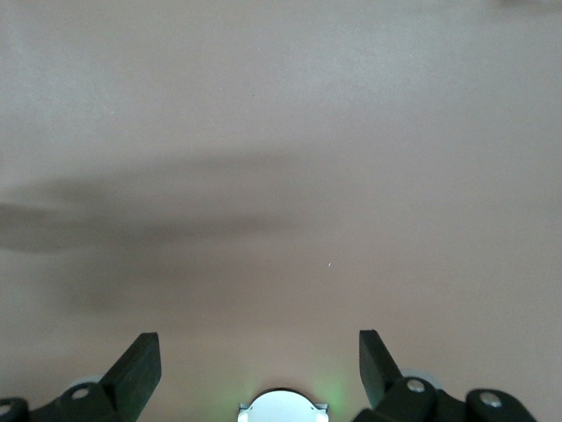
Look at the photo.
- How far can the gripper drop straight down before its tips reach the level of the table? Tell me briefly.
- I'd estimate 16.3 inches.
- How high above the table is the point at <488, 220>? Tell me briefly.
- It's 0.0 inches up.
